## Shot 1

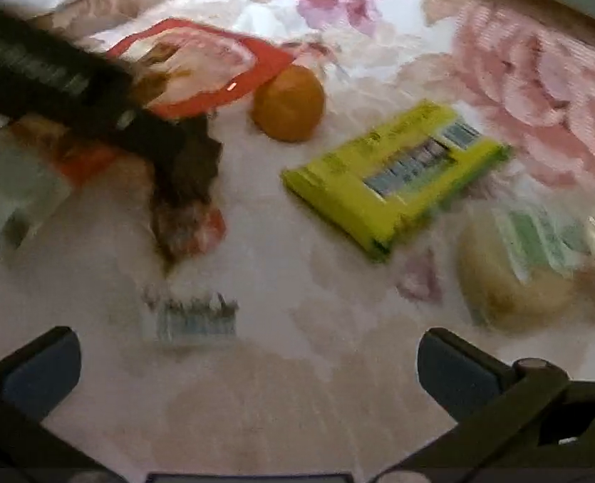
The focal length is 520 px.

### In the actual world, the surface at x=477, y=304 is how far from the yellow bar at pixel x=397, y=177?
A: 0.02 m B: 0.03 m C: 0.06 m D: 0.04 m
C

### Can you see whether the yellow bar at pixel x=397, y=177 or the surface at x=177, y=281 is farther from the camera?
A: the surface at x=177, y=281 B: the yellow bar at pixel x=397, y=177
B

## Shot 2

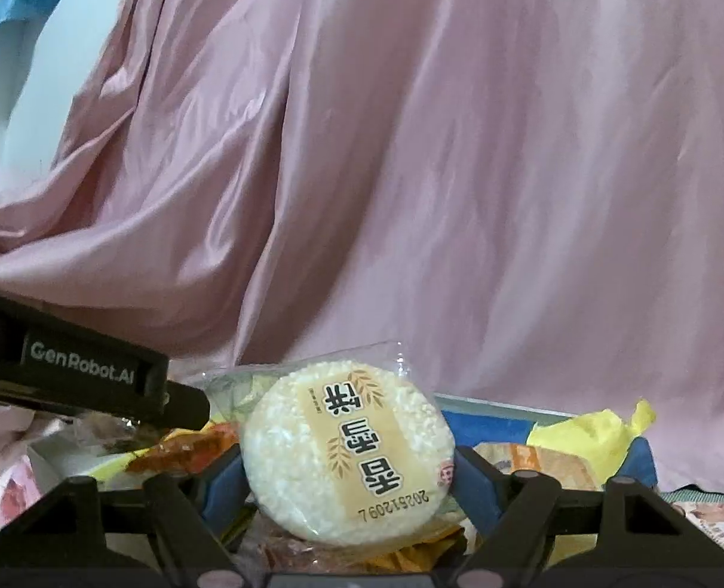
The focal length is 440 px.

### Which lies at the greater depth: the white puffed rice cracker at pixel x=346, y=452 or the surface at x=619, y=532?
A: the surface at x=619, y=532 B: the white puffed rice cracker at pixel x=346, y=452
B

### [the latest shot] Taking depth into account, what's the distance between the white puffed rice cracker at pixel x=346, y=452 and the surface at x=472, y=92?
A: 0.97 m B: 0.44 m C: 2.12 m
B

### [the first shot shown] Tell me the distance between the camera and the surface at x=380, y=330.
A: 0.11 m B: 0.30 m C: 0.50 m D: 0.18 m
D

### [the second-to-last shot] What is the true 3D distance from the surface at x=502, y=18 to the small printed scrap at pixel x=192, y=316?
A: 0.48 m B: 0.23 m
B

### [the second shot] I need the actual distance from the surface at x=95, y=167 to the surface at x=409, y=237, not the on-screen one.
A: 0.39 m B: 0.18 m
A

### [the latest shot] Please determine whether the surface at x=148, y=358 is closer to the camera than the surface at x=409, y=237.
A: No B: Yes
B

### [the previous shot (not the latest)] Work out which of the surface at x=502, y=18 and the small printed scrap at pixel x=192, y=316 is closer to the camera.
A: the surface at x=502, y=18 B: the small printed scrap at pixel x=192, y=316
B

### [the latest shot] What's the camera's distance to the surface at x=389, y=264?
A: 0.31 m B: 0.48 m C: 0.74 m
B

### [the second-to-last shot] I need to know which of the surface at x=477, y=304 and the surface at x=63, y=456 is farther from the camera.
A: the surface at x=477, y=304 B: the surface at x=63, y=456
A

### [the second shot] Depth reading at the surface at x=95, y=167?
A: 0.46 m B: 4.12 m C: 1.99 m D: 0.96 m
A

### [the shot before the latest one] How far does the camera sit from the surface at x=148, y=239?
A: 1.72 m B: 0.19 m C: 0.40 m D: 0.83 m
B

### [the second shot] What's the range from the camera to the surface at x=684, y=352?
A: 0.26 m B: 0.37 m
B

